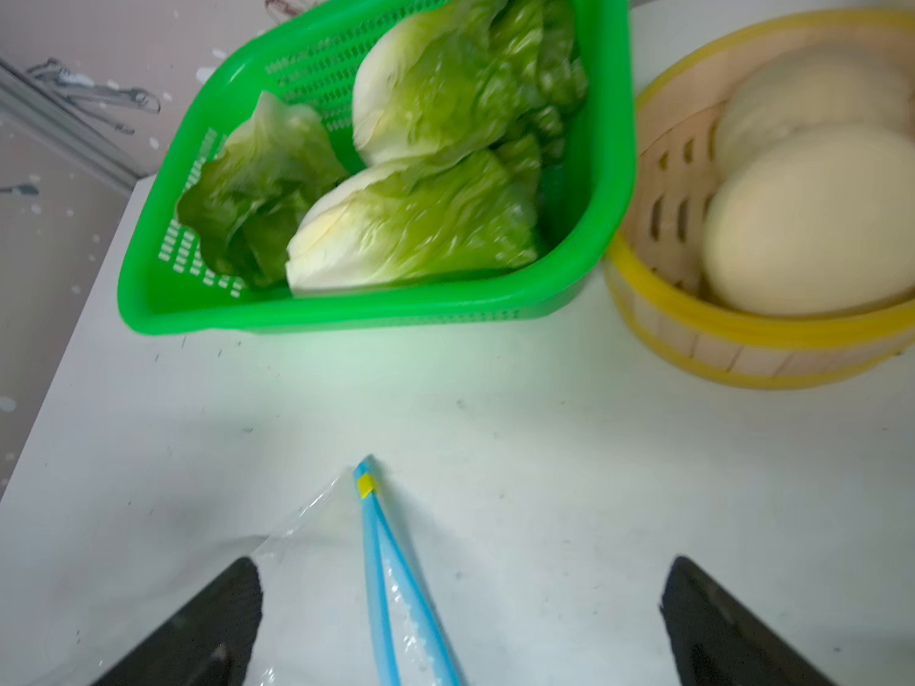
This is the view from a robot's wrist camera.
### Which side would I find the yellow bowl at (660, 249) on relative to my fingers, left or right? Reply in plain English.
Going by the photo, right.

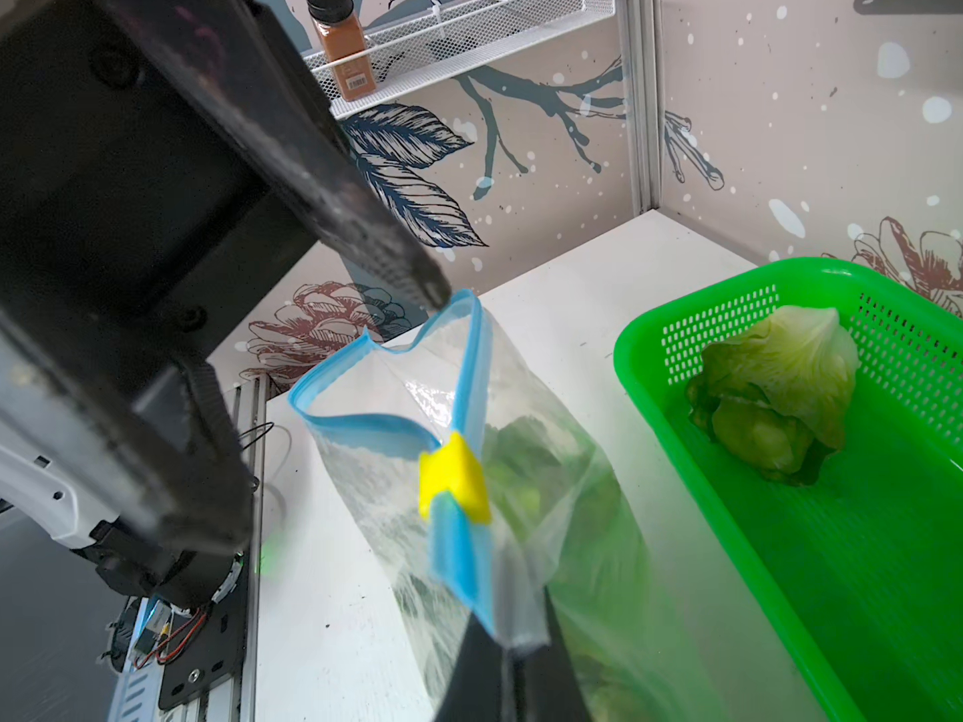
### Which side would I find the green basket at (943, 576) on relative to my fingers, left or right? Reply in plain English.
Going by the photo, right.

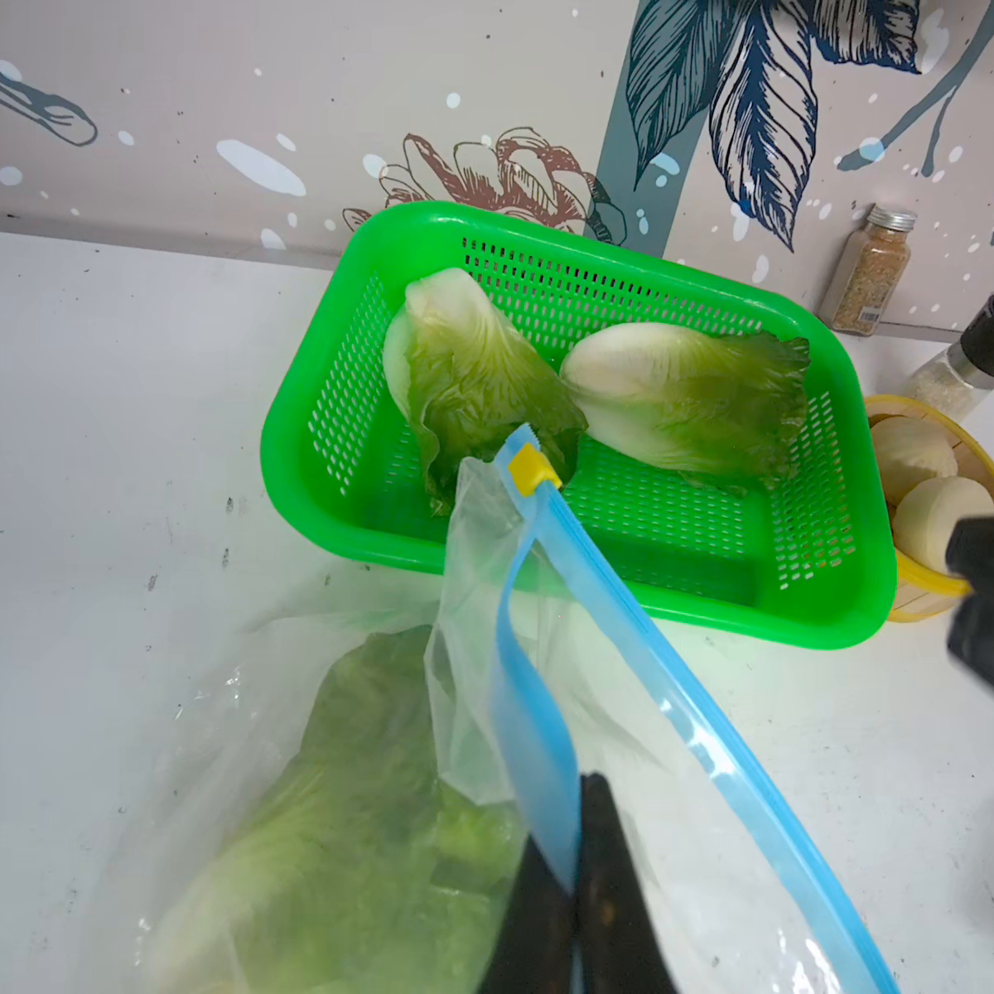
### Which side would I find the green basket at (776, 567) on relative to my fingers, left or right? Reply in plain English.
Going by the photo, right.

